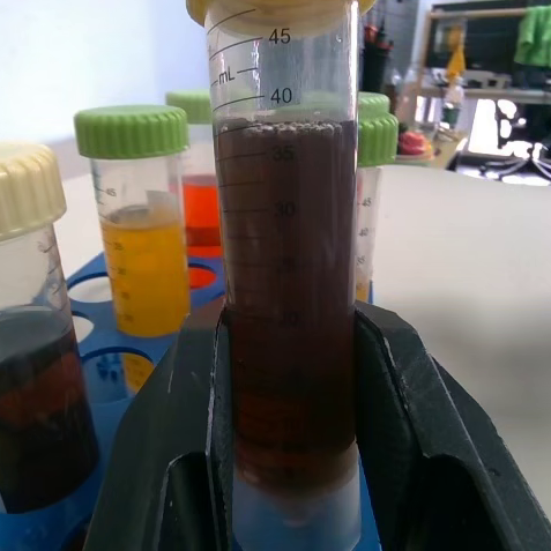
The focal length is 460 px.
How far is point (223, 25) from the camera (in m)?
0.073
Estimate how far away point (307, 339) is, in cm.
7.8
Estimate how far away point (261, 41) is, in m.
0.070
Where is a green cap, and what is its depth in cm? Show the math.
Location: (111, 132)
Edges: (75, 132), (187, 132)
Apparent size = 187 - 75 = 112 px
Real size ~ 3.3 cm
Depth = focal length * real size / apparent size = 460 * 3.3 / 112 = 13.6 cm
